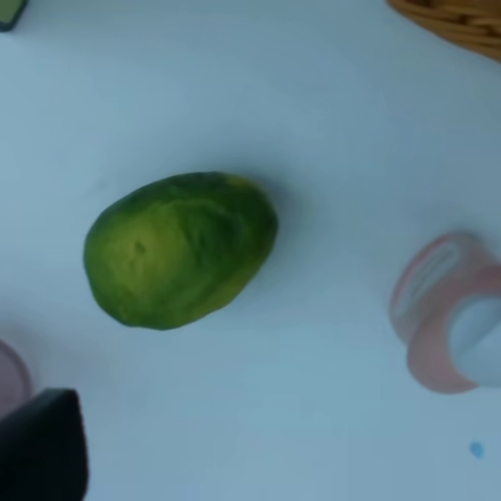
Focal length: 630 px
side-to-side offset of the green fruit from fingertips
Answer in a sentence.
That's 0.057 m to the left.

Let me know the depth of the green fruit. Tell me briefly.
Maybe 0.247 m.

